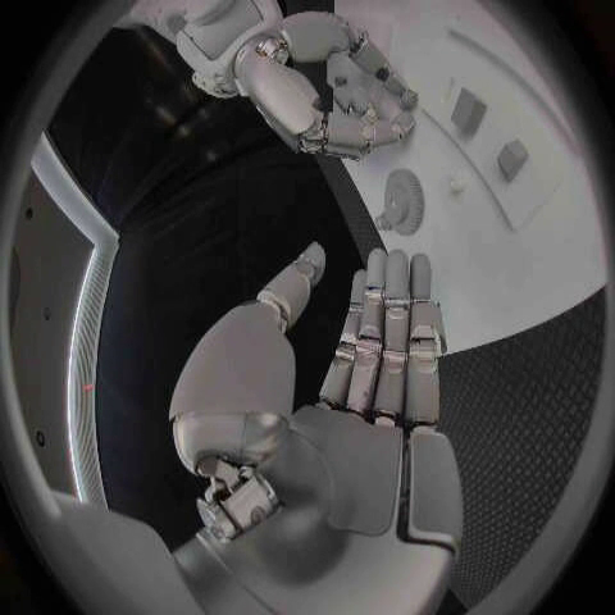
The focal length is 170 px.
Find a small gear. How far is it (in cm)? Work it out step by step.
Pixel: (404, 201)
Endpoints: (396, 232), (412, 172)
Apparent span = √((412 − 396)² + (232 − 172)²) = 62 px
True span ≈ 5.8 cm
Depth = focal length × true span / apparent span = 170 × 5.8 / 62 = 15.9 cm
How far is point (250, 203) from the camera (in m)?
0.772
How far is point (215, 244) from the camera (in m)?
0.726
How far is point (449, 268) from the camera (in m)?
0.129
